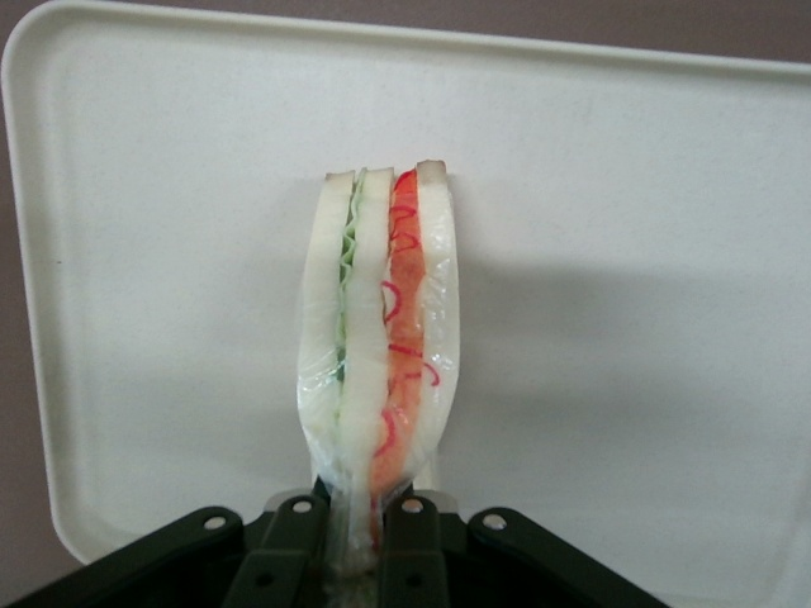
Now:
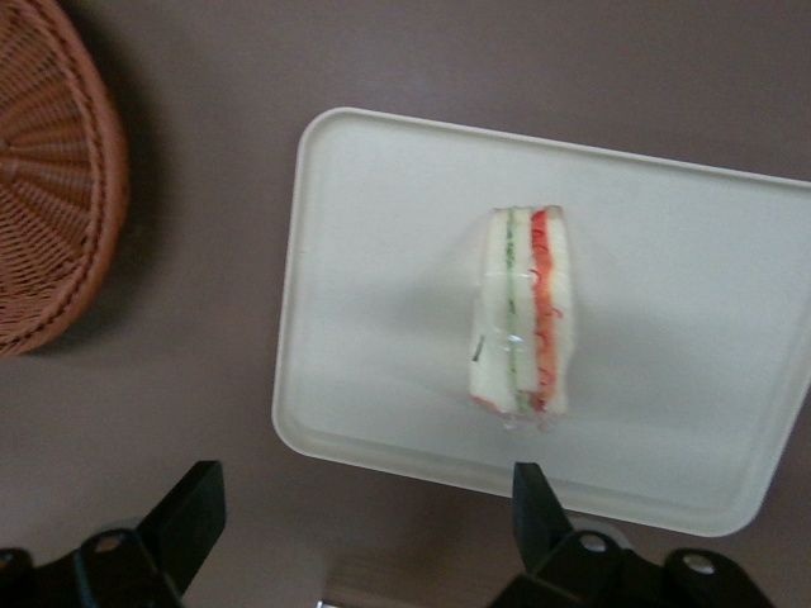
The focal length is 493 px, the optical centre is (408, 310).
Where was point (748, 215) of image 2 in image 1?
[779, 140]
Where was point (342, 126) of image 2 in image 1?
[79, 39]
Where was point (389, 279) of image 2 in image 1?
[204, 294]
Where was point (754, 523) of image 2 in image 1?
out of view
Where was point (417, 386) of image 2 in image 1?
[276, 457]
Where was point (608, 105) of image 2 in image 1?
out of view
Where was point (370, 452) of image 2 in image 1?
hidden
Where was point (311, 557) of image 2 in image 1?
out of view
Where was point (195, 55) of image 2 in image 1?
out of view
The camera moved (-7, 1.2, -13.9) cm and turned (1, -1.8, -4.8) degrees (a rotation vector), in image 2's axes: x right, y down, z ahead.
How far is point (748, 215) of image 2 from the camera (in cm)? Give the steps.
Match in image 1: (779, 140)
Lens distortion: small
Corrected for the turn = (779, 140) rotated by (-1, 1.8, 4.8) degrees = (815, 178)
Disparity in x = 815 - 748 = 67 px
Pixels from centre = 815 - 408 = 407 px
Depth = (focal length · move right - pixels from centre · move ahead) / disparity = (493 · (-7) - 407 · (-13.9)) / 67 = (-3451 - (-5657.3)) / 67 = 2206.3 / 67 = 32.9 cm
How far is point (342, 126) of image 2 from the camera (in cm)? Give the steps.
Match in image 1: (79, 39)
Lens distortion: small
Corrected for the turn = (79, 39) rotated by (-1, 1.8, 4.8) degrees = (127, 30)
Disparity in x = 127 - 342 = -215 px
Pixels from centre = 127 - 408 = -281 px
Depth = (focal length · move right - pixels from centre · move ahead) / disparity = (493 · (-7) - (-281) · (-13.9)) / (-215) = (-3451 - 3905.9) / (-215) = -7356.9 / (-215) = 34.2 cm
